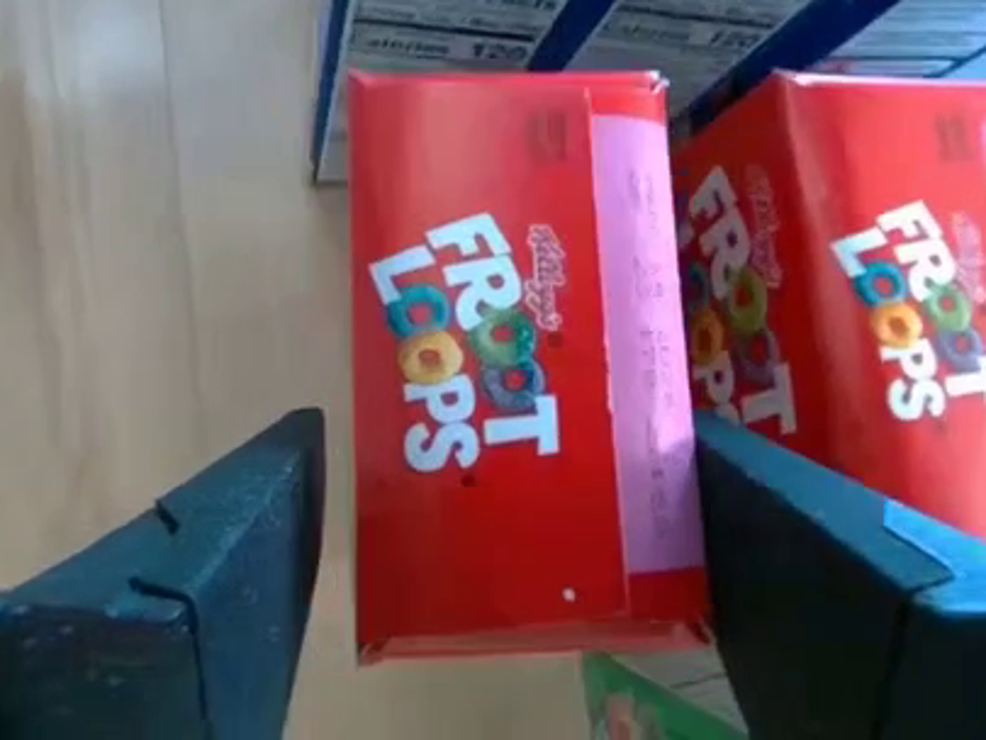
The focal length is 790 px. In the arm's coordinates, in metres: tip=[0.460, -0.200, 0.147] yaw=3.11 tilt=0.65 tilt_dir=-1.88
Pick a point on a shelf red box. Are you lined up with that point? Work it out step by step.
Shelf red box: pixel (527, 475)
Going straight down, the gripper lands at: (507, 437)
Error right in the picture ≈ -0.004 m
Error up in the picture ≈ -0.006 m
Picture right, in the arm's axes = (cos(yaw), sin(yaw)) = (cos(3.11), sin(3.11)) = (-1.000, 0.032)
Picture up, in the arm's axes = (-sin(yaw), cos(yaw)) = (-0.032, -1.000)
Move = error right × picture right + error up × picture up = -0.004 × (-1.000, 0.032) + (-0.006) × (-0.032, -1.000) = (0.004, 0.006) m
New position = tip + move = (0.460, -0.200) + (0.004, 0.006) = (0.464, -0.194) m
Distance to move = √(0.004² + 0.006²) = 0.007 m
Lined up (within 0.02 m)? 0.007 < 0.02, so yes
